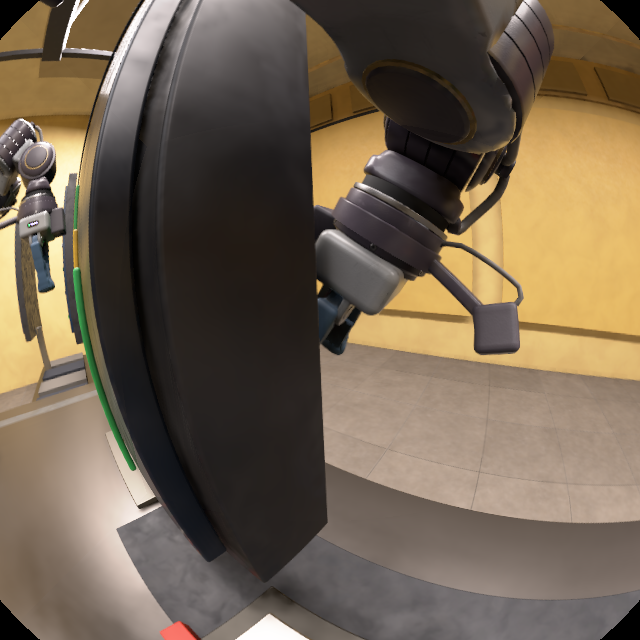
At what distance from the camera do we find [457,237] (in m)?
2.397

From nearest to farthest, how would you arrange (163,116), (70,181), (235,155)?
(163,116) < (235,155) < (70,181)

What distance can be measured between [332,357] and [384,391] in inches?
40.23

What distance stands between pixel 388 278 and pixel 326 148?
379.9 centimetres

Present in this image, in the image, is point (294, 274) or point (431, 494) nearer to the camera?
point (294, 274)

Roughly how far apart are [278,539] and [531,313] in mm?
2975

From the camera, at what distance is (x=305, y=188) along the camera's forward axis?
0.100 metres

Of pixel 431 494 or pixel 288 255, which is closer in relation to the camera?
pixel 288 255

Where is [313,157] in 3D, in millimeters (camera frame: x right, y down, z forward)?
(-94, -2362, 3214)

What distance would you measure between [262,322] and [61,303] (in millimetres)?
4247

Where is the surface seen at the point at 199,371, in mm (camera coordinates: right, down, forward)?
(-36, 15, 70)

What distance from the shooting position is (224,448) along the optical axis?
0.258ft

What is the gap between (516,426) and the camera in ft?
4.502

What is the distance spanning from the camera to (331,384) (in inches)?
93.79

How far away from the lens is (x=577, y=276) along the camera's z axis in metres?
1.645

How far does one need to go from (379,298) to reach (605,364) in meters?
3.552

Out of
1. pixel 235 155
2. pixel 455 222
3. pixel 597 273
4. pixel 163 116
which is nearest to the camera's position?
pixel 163 116

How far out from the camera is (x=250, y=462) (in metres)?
0.089

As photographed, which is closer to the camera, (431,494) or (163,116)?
(163,116)

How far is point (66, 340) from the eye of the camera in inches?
93.92

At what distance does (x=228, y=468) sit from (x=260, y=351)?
0.153 feet

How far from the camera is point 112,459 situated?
0.385m

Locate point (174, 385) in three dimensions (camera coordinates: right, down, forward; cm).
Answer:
(-4.4, 2.0, 6.7)
